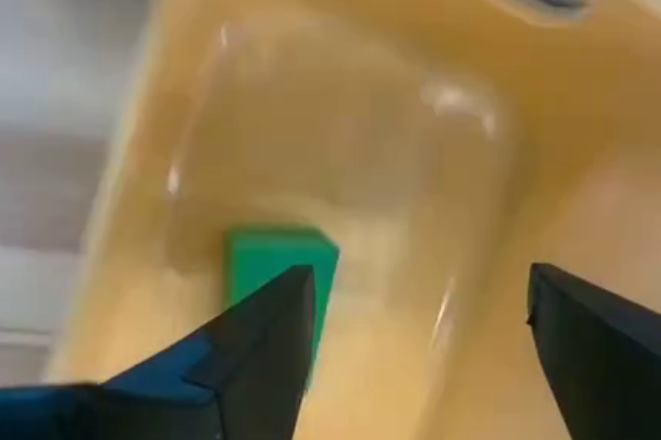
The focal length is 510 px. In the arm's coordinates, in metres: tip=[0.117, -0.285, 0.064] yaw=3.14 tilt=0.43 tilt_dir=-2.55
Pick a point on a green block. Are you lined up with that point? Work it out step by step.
Green block: pixel (268, 248)
Going straight down, the gripper lands at: (338, 229)
Error right in the picture: about -0.026 m
Error up in the picture: about -0.001 m
Picture right, in the arm's axes = (cos(yaw), sin(yaw)) = (cos(3.14), sin(3.14)) = (-1.000, 0.002)
Picture up, in the arm's axes = (-sin(yaw), cos(yaw)) = (-0.002, -1.000)
Move = error right * picture right + error up * picture up = -0.026 * (-1.000, 0.002) + (-0.001) * (-0.002, -1.000) = (0.026, 0.001) m
Target = tip + move = (0.117, -0.285) + (0.026, 0.001) = (0.143, -0.284) m
Length of the move = sqrt(0.026^2 + 0.001^2) = 0.026 m
Lined up (within 0.02 m)? 0.026 >= 0.02, so no
